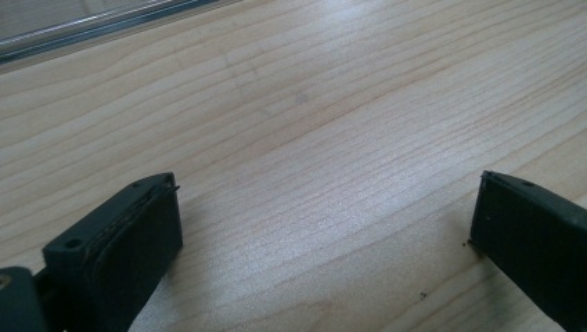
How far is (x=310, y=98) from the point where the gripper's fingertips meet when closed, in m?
0.036

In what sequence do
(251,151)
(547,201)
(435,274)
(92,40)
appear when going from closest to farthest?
(547,201) < (435,274) < (251,151) < (92,40)

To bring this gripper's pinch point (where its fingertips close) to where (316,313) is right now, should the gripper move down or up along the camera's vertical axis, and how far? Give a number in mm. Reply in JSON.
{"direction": "down", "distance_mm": 36}

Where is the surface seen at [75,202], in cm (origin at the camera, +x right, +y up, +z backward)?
(-7.6, -1.3, -10.4)

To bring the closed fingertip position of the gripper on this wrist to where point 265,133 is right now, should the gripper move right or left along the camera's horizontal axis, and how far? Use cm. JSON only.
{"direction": "left", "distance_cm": 2.1}

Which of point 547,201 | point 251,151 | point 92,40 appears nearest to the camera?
point 547,201

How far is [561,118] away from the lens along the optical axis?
11.6cm

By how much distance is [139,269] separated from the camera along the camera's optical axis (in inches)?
2.69

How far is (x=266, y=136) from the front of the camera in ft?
0.375

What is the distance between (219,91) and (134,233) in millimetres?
74

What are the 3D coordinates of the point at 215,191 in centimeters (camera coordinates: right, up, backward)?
(-2.7, -0.9, -10.5)

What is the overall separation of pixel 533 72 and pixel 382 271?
10.9 centimetres

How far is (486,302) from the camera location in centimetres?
8.8

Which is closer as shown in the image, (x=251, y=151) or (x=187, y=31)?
(x=251, y=151)

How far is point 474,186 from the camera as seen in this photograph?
104 millimetres

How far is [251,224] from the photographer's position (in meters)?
0.100

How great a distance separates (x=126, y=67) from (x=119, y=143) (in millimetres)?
39

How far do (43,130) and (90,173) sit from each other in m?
0.030

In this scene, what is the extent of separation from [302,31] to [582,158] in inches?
4.75

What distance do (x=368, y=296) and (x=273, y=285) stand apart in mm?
29

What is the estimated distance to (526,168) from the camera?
10.7 cm

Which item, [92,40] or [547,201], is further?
[92,40]

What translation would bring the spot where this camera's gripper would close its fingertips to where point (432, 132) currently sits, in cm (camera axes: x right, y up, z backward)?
(4.3, 2.0, 0.0)

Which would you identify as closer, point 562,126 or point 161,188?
point 161,188

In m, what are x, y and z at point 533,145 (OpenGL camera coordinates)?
(0.089, 0.008, -0.111)

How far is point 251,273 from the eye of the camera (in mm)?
93

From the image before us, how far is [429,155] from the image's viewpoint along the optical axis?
11.0cm
